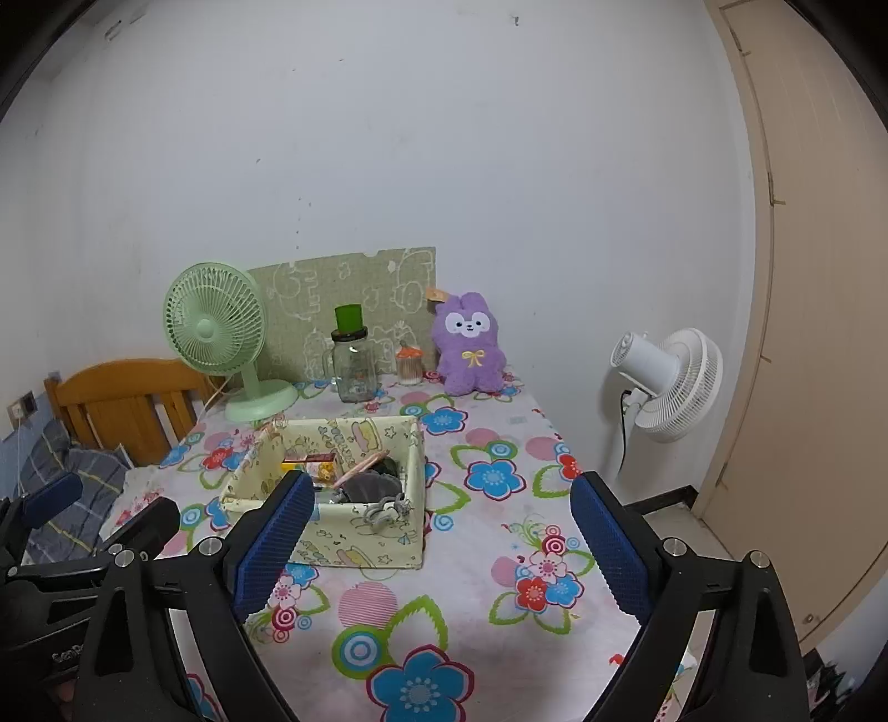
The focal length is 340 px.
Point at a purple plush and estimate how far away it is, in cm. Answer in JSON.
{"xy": [464, 329], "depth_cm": 66.8}
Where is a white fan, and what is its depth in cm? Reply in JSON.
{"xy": [676, 377], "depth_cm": 63.8}
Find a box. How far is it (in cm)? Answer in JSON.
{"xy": [337, 537], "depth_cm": 27.9}
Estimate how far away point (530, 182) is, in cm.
65.3
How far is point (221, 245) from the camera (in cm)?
62.7
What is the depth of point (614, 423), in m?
0.924
